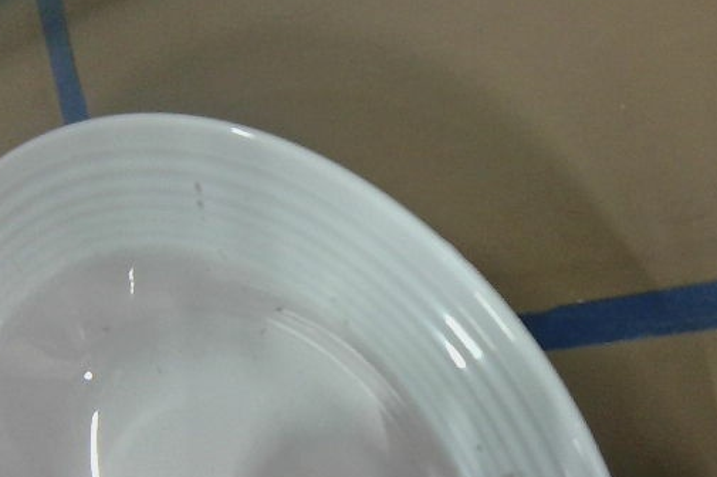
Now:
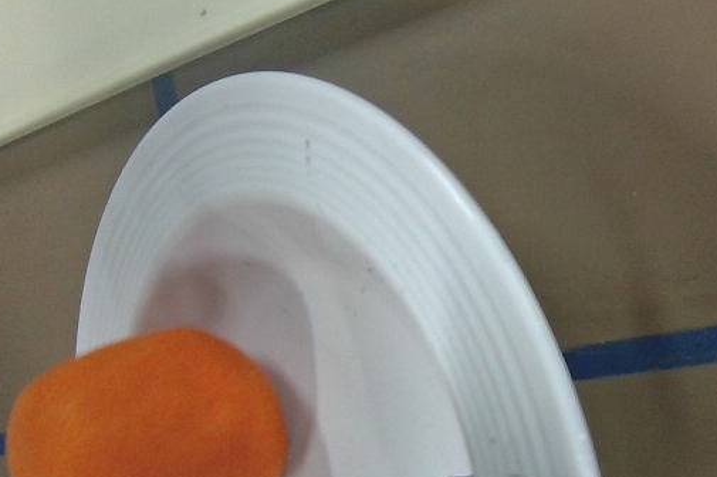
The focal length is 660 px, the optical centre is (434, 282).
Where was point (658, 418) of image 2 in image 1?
[651, 398]
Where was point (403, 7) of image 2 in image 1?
out of view
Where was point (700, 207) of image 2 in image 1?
[709, 122]
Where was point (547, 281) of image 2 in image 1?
[511, 225]
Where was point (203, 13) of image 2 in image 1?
out of view
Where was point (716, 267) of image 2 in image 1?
out of view
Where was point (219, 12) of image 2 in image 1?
out of view
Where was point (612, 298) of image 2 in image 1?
[594, 245]
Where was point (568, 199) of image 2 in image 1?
[537, 117]
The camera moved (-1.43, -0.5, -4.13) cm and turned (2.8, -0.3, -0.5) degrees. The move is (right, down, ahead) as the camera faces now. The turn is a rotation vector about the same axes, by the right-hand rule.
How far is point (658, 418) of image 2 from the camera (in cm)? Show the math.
Same point in image 1: (651, 398)
Lens distortion: small
With the camera's turn undone = (651, 398) rotated by (-2.8, 0.3, 0.5) degrees = (656, 434)
Shift in y = 434 - 418 = 16 px
Pixels from centre = 434 - 282 = 152 px
Depth = (focal length * move down - pixels from centre * move ahead) / shift = (660 * (-0.5) - 152 * (-4.13)) / 16 = (-330 - (-627.76)) / 16 = 297.76 / 16 = 18.6 cm
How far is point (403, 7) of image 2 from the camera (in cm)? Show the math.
Same point in image 1: out of view, so can't triangulate
Depth by eye: about 19.8 cm
